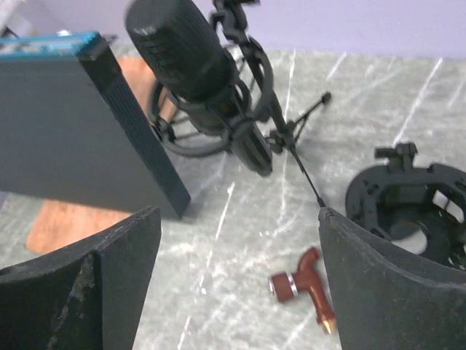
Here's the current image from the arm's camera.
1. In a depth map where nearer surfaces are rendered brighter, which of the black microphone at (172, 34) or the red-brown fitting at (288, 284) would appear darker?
The red-brown fitting.
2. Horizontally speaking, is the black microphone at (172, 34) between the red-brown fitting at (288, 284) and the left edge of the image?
Yes.
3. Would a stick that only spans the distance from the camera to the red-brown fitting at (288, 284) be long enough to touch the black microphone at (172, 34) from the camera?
Yes.
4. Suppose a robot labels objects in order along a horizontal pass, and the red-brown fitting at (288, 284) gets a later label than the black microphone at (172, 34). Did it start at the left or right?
Left.
